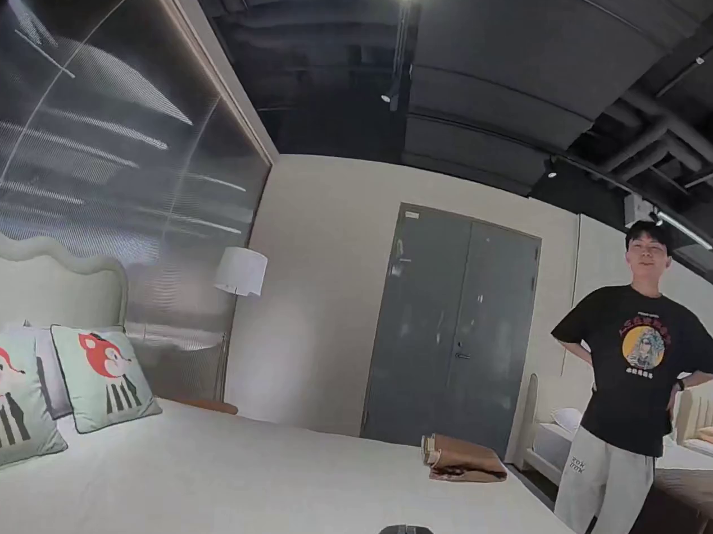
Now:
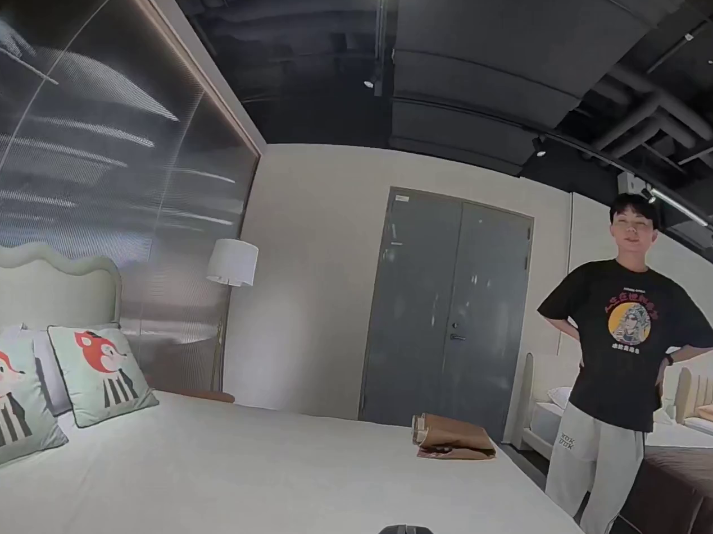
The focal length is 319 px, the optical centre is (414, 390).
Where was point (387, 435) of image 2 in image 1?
[395, 454]
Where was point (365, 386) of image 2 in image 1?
[368, 402]
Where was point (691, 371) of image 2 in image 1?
[693, 393]
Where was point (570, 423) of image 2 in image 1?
[581, 447]
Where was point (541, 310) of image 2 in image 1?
[555, 332]
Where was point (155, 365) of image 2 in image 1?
[158, 371]
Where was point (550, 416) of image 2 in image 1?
[555, 438]
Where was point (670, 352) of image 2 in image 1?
[681, 377]
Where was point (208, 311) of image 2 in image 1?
[213, 319]
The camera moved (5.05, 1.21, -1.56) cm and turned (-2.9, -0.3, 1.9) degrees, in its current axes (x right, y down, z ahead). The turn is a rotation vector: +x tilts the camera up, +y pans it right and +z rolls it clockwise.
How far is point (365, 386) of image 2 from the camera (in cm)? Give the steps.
In image 1: (368, 402)
Lens distortion: small
With the camera's turn undone = (368, 402) rotated by (2.9, 0.3, -1.9) degrees = (370, 387)
Parallax in x = 370 - 365 = 5 px, too small to triangulate
Depth ≈ 292.9 cm
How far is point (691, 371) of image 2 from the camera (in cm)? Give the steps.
In image 1: (693, 393)
Lens distortion: too large to triangulate
Depth ≈ 310.8 cm
